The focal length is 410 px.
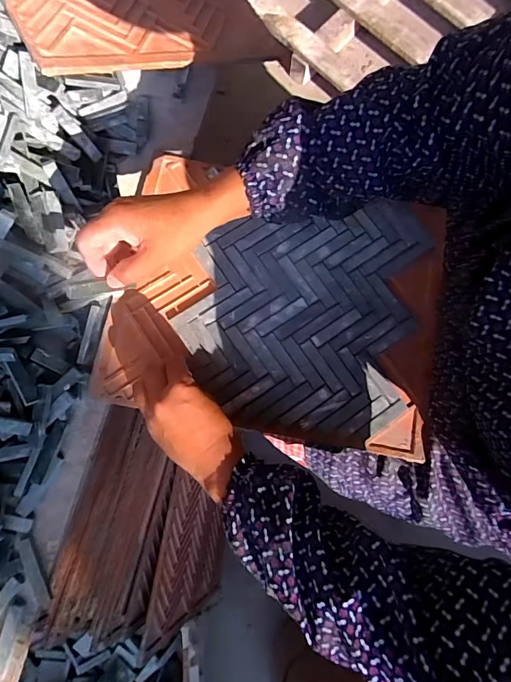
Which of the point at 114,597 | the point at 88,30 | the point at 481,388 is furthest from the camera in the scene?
the point at 114,597

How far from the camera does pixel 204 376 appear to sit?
434 millimetres

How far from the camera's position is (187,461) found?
36.8cm

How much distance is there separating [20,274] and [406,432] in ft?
1.369

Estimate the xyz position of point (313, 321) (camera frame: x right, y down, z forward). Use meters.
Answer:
(0.063, -0.022, 0.454)

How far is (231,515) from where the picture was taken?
342 mm

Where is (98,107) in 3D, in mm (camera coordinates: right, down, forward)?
(-182, -270, 478)

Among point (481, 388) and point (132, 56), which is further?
point (132, 56)

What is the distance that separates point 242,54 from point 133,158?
17.4cm

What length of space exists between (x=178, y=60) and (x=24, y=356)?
0.346 m

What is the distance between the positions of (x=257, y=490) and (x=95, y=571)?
1.155 ft

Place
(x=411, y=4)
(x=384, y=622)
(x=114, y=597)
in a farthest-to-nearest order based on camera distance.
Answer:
(x=411, y=4) → (x=114, y=597) → (x=384, y=622)

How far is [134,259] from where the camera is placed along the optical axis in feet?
1.124

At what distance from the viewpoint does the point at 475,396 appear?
0.324m

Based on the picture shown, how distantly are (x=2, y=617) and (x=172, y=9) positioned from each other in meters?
0.642

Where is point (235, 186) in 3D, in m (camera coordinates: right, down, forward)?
(-0.017, -0.126, 0.338)

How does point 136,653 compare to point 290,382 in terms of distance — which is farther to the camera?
point 136,653

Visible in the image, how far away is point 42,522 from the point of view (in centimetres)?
40.8

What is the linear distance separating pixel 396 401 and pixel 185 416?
0.223 metres

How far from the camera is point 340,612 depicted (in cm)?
28.5

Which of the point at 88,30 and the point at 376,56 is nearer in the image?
the point at 88,30

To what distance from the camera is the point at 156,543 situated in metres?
0.578

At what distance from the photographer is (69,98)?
45.8 cm
